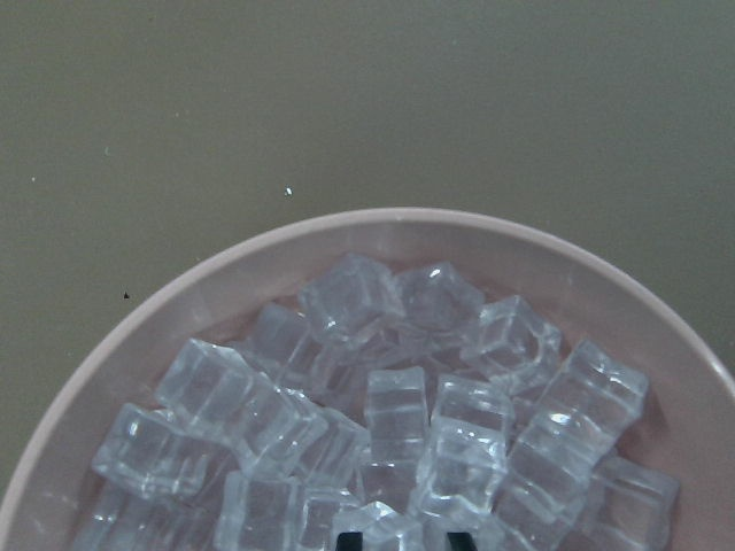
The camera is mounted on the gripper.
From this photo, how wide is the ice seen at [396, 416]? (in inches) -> around 0.8 inches
